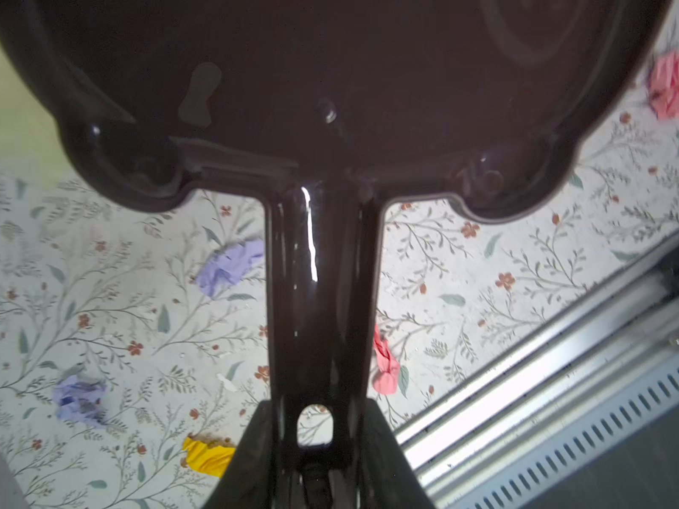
<question>How far away from the viewer does pixel (611, 386) sit? (Unit: centimeters) Digits only.</question>
<answer>32.4</answer>
<question>Is pixel (634, 20) nearer the camera than pixel (109, 446) is?</question>
<answer>Yep</answer>
<question>What's the z-distance of pixel (612, 174) from the camera? (Unit: centimeters) Digits only.</question>
<answer>32.3</answer>
<question>Estimate the distance from the camera to pixel (517, 235). (Unit: centimeters) Digits only.</question>
<answer>32.6</answer>
<question>What depth does the camera see pixel (217, 259) at? (Unit: centimeters) Digits only.</question>
<answer>31.8</answer>
<question>Tell me the distance between the camera and pixel (40, 316). (Unit: centimeters) Digits only.</question>
<answer>33.6</answer>
<question>Judging from the image, how far is pixel (517, 235) from pixel (634, 20)? (Unit: centimeters) Digits only.</question>
<answer>28.4</answer>
